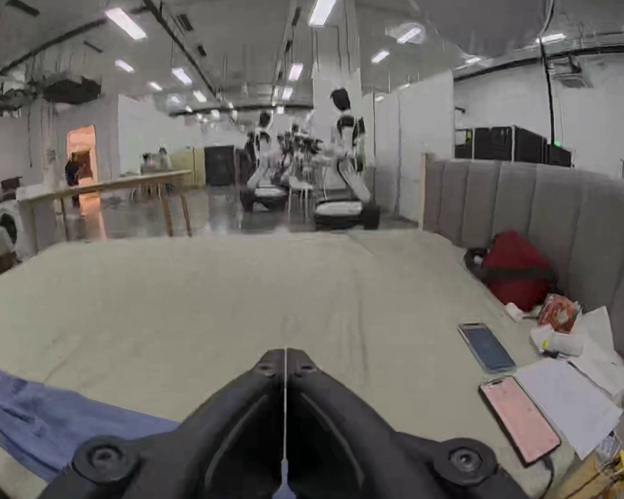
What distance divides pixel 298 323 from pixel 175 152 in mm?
8232

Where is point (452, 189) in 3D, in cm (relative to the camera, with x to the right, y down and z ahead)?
(57.5, -23.8, 94.9)

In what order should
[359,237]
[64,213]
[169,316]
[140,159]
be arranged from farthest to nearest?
[140,159], [64,213], [359,237], [169,316]

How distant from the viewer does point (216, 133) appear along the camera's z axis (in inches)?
277.18

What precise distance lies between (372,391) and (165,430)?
0.955 feet

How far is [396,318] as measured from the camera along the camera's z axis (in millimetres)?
524

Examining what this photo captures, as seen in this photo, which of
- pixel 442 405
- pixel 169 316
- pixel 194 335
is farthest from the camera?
pixel 169 316

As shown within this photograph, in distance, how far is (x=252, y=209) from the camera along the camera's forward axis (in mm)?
3818

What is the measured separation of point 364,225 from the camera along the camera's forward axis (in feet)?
8.48

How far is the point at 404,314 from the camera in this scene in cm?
53.9

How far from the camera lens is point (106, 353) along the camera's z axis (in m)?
0.35

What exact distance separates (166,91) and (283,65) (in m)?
3.75

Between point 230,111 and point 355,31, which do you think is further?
point 230,111

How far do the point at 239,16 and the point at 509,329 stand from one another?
25.834ft

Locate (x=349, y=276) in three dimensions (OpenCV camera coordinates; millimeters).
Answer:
(108, 76, 731)

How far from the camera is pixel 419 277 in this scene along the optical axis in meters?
0.71

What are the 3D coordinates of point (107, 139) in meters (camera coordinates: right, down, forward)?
(-5.331, -2.910, 4.992)

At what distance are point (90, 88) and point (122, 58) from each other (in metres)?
1.85

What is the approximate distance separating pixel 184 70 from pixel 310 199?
5.96 meters

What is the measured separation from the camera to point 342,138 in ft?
7.71

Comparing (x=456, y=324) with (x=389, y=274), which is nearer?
(x=456, y=324)

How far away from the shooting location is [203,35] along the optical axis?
536.7 centimetres
